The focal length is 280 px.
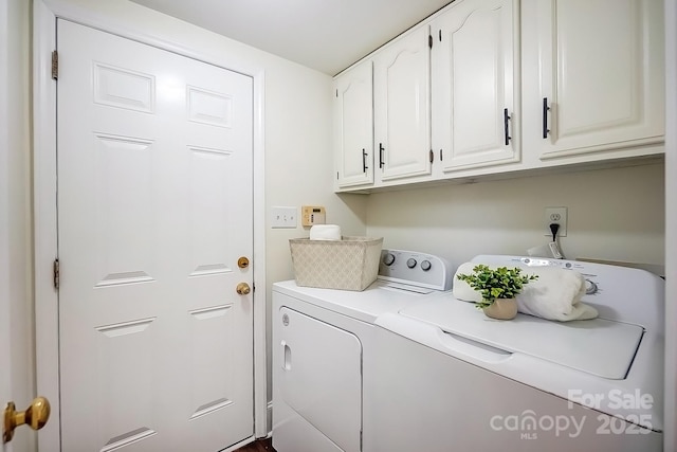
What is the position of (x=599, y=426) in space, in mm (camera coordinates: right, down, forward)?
(518, 397, 564)

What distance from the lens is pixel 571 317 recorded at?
0.89 meters

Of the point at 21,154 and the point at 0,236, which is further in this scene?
the point at 21,154

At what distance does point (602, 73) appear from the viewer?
36.4 inches

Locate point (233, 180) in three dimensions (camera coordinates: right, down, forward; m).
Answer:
(-0.59, -0.25, 1.58)

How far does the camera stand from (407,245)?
1895 mm

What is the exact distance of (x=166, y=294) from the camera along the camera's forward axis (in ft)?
4.58

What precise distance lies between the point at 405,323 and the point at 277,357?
921 millimetres

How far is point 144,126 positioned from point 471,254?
1.78 meters

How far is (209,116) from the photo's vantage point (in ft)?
4.96

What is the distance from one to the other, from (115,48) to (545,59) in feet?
5.79

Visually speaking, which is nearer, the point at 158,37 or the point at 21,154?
the point at 21,154

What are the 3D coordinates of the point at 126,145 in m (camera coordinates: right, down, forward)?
(-0.96, -0.36, 1.29)

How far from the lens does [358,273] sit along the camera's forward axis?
4.66 ft

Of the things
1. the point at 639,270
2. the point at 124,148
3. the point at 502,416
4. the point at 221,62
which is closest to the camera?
the point at 502,416

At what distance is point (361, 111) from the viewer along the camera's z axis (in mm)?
1756

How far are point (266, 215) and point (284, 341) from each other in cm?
72

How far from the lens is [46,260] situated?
112 cm

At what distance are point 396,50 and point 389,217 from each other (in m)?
1.02

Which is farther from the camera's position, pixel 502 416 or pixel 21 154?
pixel 21 154

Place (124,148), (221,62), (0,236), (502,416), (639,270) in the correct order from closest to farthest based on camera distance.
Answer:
1. (0,236)
2. (502,416)
3. (639,270)
4. (124,148)
5. (221,62)

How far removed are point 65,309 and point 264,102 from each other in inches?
54.4

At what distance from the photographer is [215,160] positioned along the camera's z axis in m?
1.53
